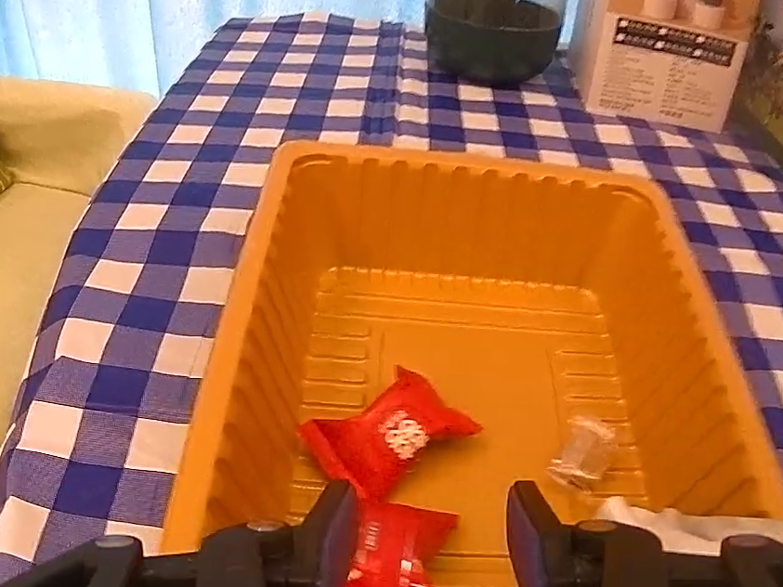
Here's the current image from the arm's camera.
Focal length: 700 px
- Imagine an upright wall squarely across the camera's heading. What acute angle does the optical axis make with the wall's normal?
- 42 degrees
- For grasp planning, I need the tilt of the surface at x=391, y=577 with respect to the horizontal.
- 15 degrees
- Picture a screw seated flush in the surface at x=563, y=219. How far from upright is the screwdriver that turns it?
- 74 degrees
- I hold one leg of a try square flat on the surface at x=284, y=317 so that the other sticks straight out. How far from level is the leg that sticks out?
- 14 degrees
